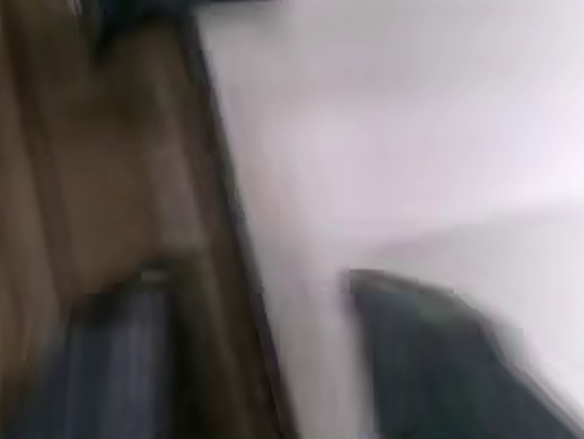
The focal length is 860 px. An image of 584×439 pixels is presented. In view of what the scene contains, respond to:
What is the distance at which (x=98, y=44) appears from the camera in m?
0.10

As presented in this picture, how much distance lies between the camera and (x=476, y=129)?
11.9cm

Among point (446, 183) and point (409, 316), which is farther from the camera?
point (446, 183)

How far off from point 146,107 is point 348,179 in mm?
28

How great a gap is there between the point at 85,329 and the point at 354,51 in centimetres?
5.5

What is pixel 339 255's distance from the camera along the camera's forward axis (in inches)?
4.38

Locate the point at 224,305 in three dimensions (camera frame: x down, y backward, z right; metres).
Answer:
(0.010, -0.097, -0.008)

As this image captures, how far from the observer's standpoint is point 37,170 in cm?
9.6

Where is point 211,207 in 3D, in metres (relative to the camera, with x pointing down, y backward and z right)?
(-0.001, -0.100, -0.009)

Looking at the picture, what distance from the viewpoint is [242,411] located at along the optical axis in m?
0.09

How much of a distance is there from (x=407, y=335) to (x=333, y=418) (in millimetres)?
22

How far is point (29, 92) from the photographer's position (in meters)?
0.10

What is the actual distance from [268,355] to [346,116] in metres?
0.04

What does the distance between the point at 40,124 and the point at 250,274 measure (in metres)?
0.03

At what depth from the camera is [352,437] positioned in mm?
98

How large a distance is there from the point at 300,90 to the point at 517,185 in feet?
0.10

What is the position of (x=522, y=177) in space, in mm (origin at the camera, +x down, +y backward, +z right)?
(-5, -119, 29)

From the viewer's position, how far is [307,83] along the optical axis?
0.379 feet

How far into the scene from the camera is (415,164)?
116 millimetres
